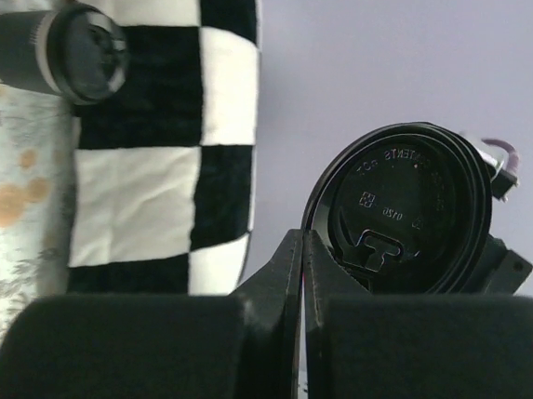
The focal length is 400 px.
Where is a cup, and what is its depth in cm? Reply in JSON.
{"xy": [48, 52], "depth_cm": 33.1}
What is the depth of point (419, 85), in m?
0.754
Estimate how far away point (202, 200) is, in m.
0.541
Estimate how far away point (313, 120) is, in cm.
79.9
